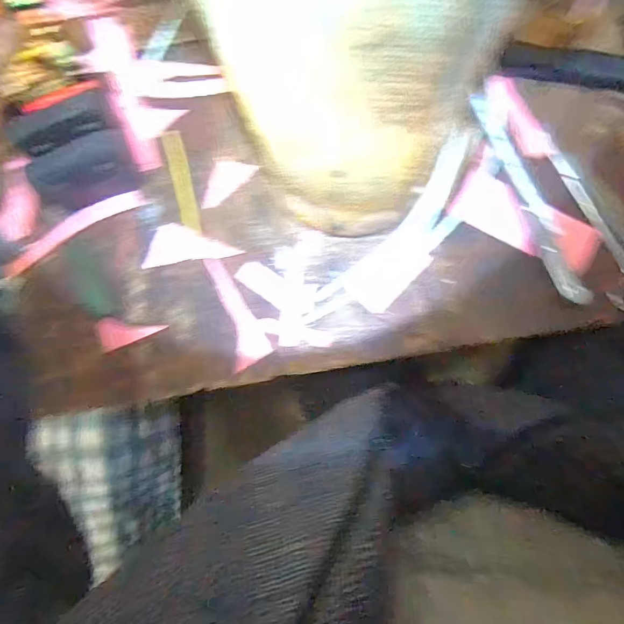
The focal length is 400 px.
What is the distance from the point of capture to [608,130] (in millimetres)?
419

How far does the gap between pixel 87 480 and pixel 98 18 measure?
2.089 feet

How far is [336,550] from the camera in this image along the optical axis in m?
0.19

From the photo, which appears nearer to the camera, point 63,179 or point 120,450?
point 63,179

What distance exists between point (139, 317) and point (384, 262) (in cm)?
27.1

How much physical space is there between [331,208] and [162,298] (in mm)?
209

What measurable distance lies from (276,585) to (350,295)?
0.29 m

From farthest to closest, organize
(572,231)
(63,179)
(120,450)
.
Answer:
(120,450)
(63,179)
(572,231)

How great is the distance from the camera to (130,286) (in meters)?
0.44

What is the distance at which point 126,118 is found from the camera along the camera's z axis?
0.46 meters

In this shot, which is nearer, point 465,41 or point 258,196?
point 465,41

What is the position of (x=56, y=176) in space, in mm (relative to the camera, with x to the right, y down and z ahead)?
(-277, -147, 436)

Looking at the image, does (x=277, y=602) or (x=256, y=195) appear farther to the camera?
(x=256, y=195)

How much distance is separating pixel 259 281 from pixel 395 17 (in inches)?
11.45

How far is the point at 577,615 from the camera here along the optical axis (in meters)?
0.18

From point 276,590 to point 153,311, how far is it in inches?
13.08

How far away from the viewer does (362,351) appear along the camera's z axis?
1.387 ft

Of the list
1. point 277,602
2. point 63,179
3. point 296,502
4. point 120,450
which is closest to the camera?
point 277,602

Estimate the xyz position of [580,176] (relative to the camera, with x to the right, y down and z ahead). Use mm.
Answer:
(278, -141, 416)

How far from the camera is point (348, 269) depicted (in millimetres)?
426

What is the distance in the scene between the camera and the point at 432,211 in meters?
0.41

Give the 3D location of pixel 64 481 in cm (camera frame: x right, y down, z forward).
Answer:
(-37.9, 26.0, 61.7)

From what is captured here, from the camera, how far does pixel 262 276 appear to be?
435 mm
